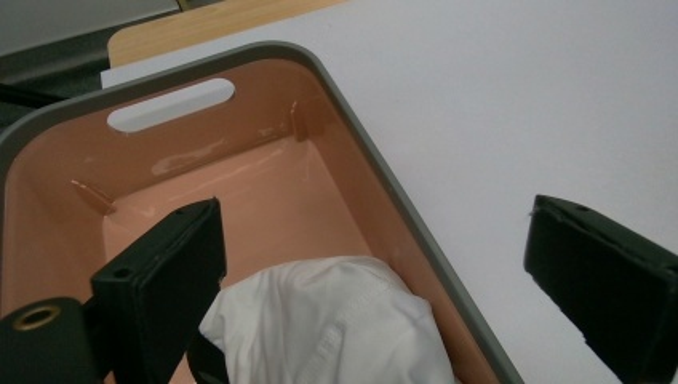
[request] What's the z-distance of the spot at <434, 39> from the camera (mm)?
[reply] 355
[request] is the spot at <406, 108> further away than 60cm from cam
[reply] No
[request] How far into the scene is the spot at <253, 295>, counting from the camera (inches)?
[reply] 7.3
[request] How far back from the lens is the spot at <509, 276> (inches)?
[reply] 9.4
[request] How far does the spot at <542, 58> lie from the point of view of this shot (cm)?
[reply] 33.7
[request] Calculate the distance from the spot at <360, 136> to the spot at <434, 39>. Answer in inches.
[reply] 8.8
